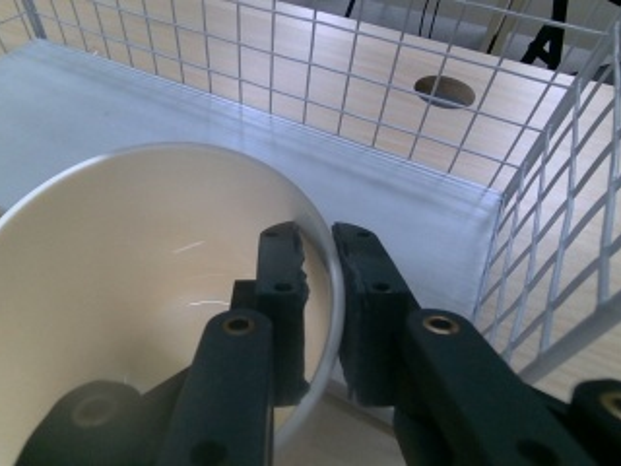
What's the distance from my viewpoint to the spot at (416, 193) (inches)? 10 in
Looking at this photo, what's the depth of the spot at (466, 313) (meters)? 0.21 m
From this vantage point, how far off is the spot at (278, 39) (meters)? 0.40 m
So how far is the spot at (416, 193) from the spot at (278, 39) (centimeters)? 23 cm
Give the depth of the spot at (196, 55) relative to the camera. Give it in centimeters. 37 cm
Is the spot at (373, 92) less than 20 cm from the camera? No
